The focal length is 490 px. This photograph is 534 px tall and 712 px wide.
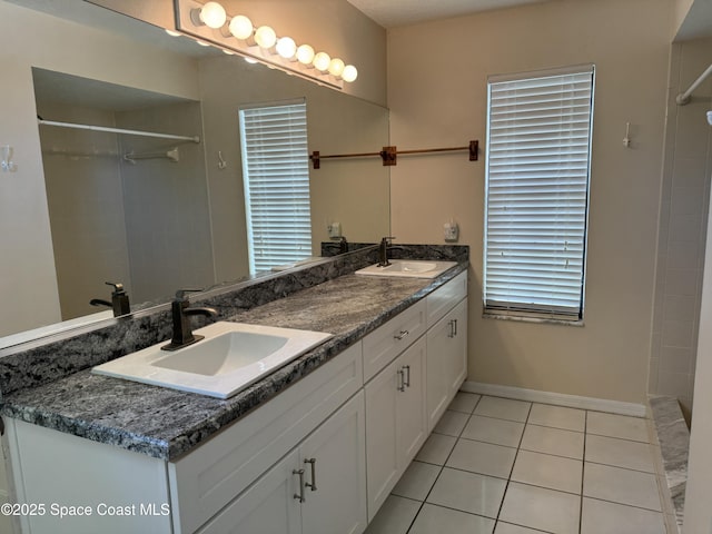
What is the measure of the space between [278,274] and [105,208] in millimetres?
856

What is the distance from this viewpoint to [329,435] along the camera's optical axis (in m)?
1.51

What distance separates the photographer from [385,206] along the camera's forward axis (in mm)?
3178

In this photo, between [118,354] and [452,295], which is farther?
[452,295]

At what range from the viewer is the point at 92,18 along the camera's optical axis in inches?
54.7

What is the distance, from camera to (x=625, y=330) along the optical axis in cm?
277

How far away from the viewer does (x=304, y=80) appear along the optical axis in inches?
92.2

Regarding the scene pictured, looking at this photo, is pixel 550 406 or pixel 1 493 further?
pixel 550 406

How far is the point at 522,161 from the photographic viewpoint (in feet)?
9.37

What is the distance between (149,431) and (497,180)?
97.1 inches

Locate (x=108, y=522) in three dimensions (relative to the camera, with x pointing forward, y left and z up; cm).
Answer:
(107, 54, -55)

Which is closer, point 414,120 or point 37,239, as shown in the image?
point 37,239

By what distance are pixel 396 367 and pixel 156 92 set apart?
4.39 feet

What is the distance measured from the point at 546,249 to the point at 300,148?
1532 mm

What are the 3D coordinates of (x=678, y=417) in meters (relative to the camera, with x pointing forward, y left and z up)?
(2.47, -1.62, -0.76)

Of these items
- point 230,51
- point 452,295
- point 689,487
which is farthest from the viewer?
point 452,295

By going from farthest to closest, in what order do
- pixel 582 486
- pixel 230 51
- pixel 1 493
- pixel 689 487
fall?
pixel 582 486
pixel 230 51
pixel 689 487
pixel 1 493

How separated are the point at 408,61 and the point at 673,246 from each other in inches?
71.8

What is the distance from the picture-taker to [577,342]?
2.89 meters

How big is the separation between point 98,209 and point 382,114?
2.04 meters

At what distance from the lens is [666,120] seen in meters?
2.50

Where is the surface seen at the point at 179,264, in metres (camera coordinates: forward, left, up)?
(1.73, 0.62, 0.01)

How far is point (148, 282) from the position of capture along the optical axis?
5.27ft
